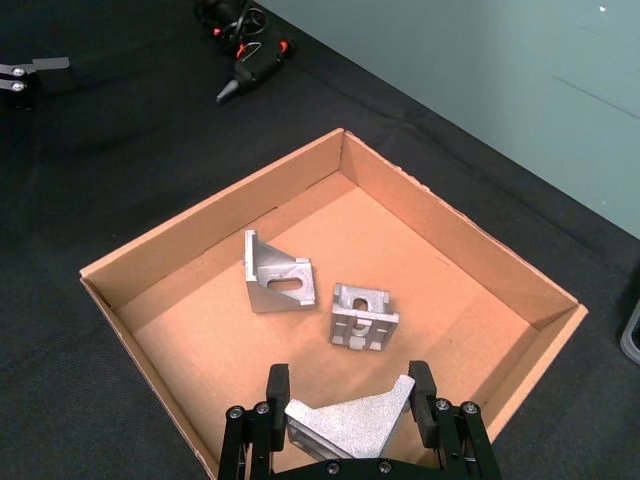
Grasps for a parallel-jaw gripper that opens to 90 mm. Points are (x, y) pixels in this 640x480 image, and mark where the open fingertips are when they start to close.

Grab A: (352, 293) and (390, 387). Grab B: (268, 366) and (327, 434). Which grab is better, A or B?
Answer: A

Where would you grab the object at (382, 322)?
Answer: [[330, 305], [378, 369]]

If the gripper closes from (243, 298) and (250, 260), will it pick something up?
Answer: No

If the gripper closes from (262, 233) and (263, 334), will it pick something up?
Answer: Yes

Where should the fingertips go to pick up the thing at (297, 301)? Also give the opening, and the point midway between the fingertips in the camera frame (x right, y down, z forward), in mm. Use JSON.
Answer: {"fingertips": [[234, 249], [311, 312]], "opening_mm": 67, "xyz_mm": [-30, 24, 246]}

